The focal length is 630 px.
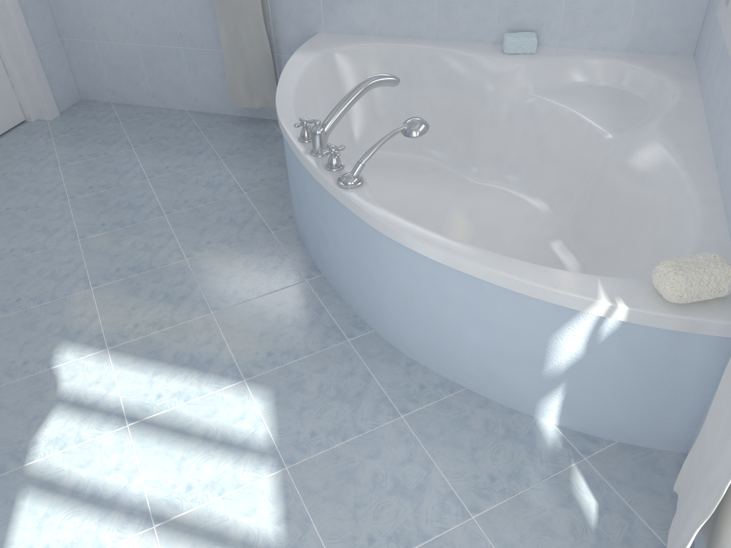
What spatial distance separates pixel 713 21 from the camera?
2.16 metres

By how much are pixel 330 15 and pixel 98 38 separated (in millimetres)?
1287

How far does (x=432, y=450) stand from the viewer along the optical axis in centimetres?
161

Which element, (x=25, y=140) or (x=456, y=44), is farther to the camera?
(x=25, y=140)

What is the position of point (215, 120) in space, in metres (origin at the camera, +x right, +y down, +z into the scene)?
(-0.76, -0.78, 3.21)

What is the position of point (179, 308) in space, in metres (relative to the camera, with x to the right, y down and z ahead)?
(-0.61, 0.11, 2.09)

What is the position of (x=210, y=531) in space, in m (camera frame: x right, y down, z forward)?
(-0.36, 0.60, 1.47)

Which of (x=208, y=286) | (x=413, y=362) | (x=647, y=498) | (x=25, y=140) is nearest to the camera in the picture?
(x=647, y=498)

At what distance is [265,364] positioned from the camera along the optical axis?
187 centimetres

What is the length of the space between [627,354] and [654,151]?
787 millimetres

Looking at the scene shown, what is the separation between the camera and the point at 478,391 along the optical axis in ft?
5.73

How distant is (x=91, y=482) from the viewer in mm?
1583

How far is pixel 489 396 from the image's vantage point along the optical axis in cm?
173

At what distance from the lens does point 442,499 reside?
1505 mm

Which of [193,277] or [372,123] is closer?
[193,277]

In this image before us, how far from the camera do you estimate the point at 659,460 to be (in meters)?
1.56

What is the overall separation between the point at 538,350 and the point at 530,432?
25 cm

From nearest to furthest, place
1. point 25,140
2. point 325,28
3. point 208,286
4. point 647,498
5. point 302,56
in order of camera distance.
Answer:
1. point 647,498
2. point 208,286
3. point 302,56
4. point 325,28
5. point 25,140

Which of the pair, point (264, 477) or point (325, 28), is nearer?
point (264, 477)

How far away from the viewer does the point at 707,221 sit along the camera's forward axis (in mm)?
1574

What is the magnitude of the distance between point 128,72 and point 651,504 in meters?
3.07

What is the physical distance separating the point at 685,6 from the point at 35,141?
2929 millimetres

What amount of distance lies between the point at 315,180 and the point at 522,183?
95 centimetres
